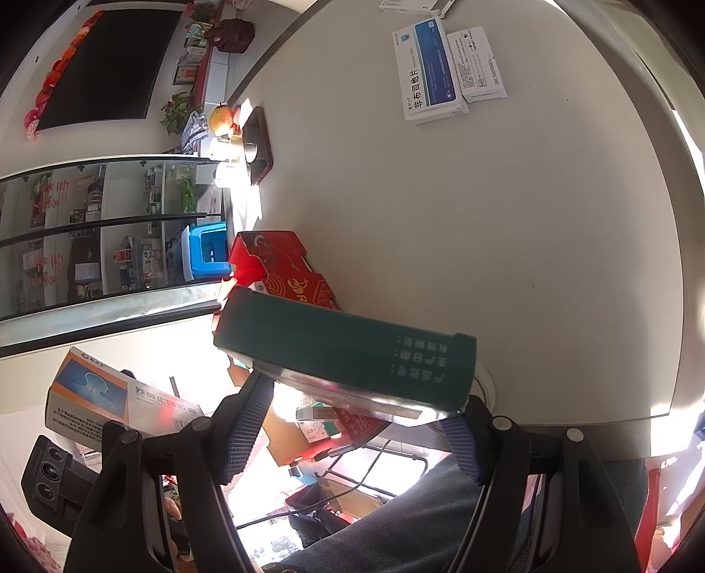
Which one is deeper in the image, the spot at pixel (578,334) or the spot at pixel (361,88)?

the spot at pixel (361,88)

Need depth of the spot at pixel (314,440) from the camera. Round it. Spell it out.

seventeen inches

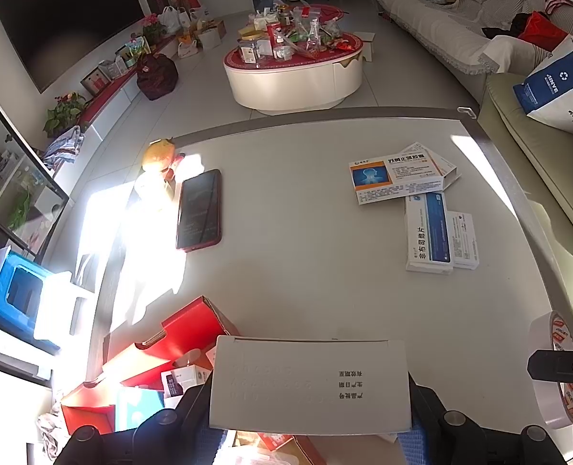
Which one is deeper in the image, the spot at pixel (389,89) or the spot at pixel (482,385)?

the spot at pixel (389,89)

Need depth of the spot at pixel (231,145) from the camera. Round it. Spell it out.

twenty-one inches

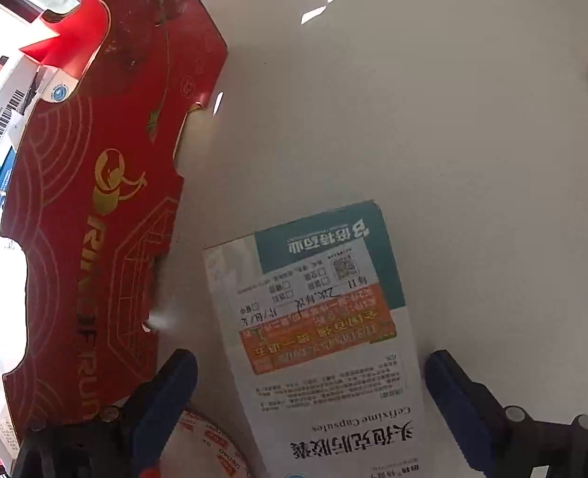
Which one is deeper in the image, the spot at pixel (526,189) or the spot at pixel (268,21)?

the spot at pixel (268,21)

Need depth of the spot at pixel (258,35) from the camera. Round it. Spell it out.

seven inches

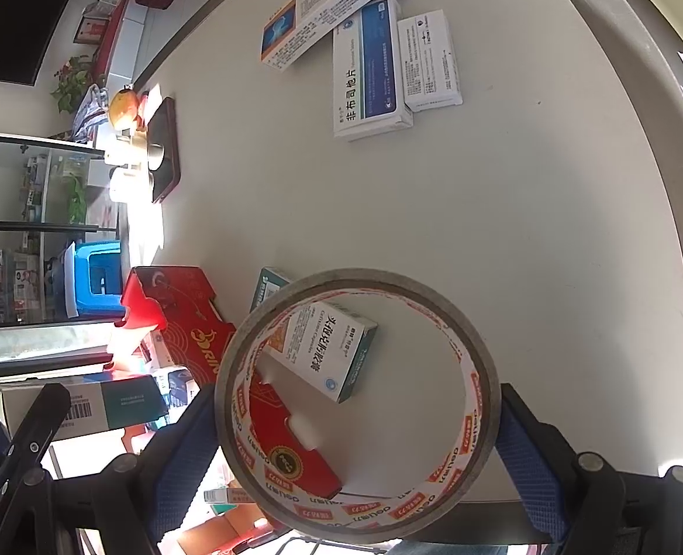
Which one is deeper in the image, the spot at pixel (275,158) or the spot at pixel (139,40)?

the spot at pixel (139,40)

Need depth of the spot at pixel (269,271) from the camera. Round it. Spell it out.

fourteen inches

